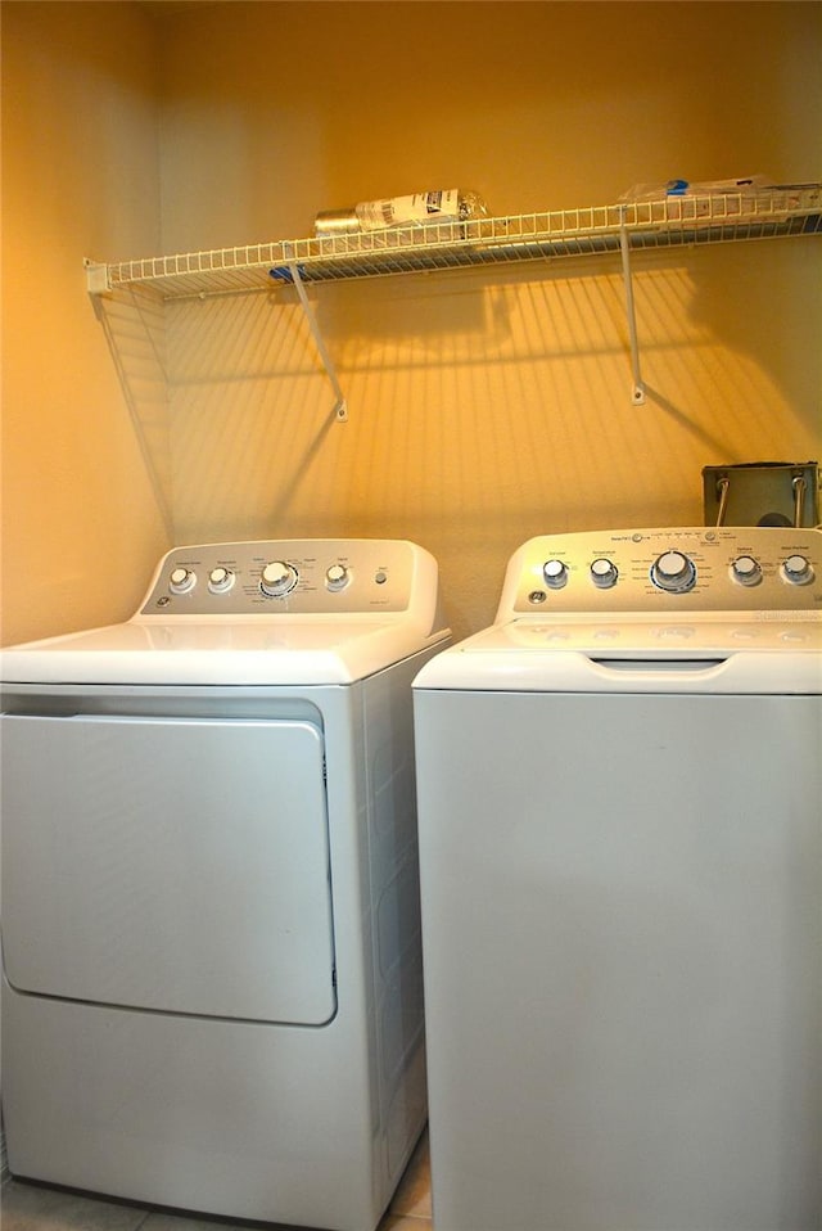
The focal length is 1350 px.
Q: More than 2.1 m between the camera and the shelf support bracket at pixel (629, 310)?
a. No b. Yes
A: b. Yes
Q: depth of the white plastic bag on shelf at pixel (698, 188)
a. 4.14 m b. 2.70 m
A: b. 2.70 m
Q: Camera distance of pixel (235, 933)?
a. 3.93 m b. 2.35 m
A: b. 2.35 m
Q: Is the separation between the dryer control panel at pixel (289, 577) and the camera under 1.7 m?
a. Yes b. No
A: b. No
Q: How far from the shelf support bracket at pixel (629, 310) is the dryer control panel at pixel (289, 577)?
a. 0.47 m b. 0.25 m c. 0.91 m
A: c. 0.91 m
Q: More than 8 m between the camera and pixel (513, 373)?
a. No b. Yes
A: a. No
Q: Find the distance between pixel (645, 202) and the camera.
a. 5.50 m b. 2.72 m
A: b. 2.72 m
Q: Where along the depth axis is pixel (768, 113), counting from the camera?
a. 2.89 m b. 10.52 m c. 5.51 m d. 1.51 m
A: a. 2.89 m
